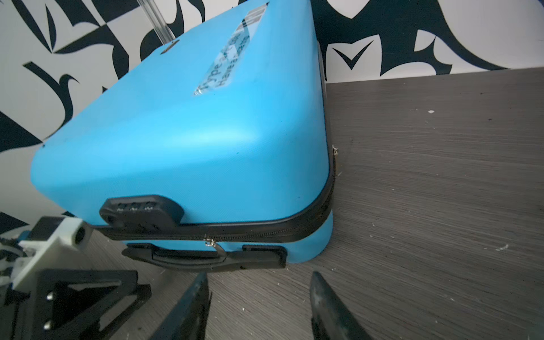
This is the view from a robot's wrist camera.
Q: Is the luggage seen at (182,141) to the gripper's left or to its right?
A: left
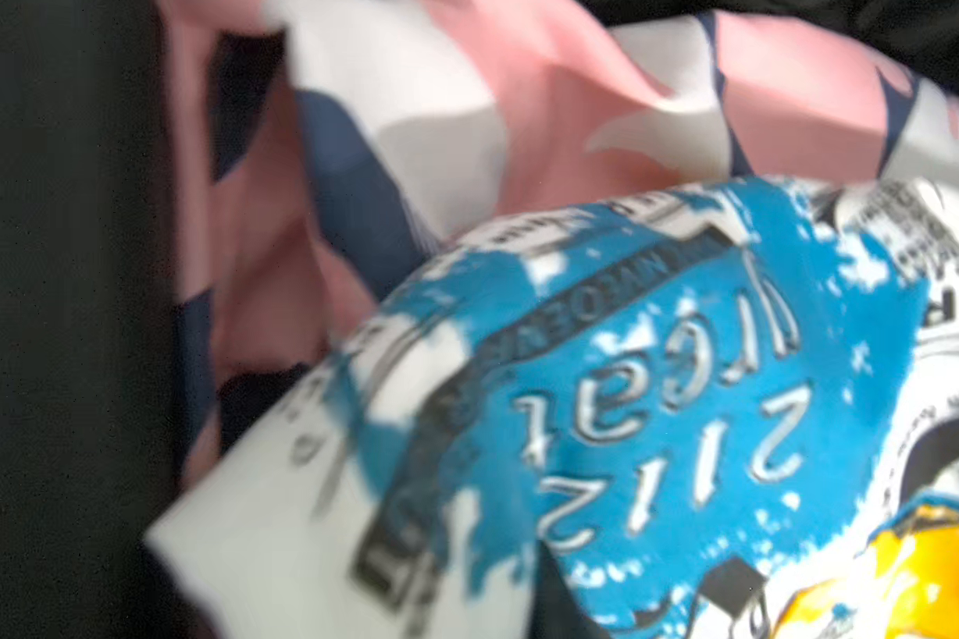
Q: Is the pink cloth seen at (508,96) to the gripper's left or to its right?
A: right
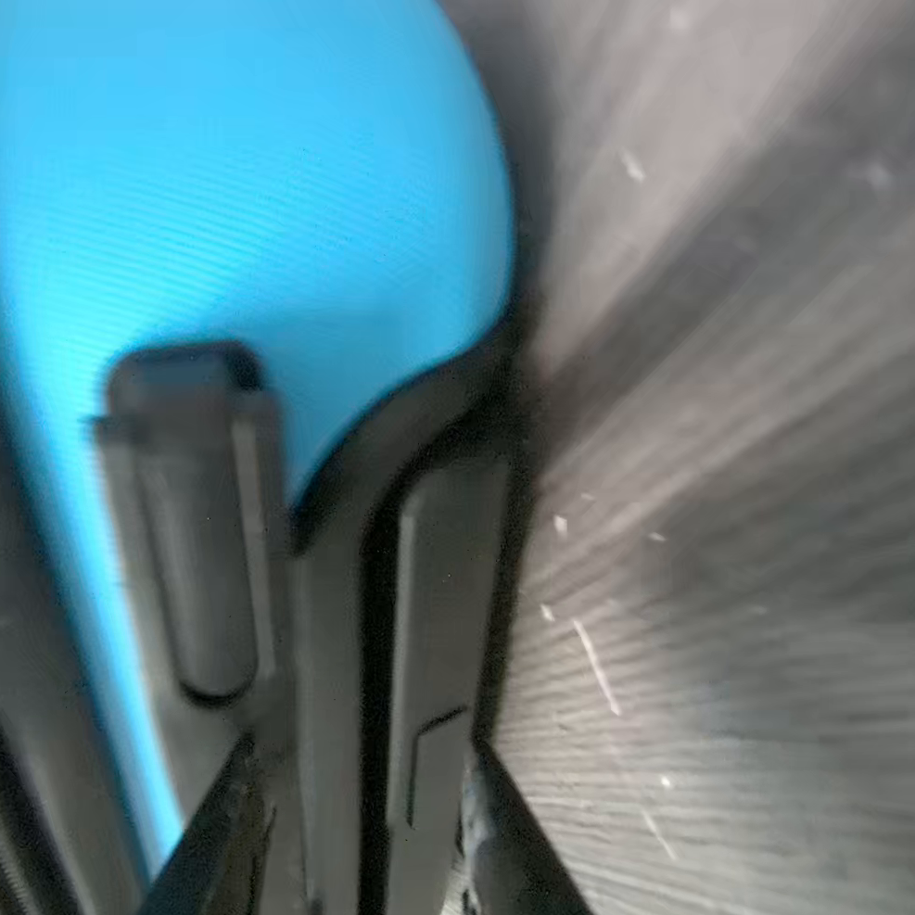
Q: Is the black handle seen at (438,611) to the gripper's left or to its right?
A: right
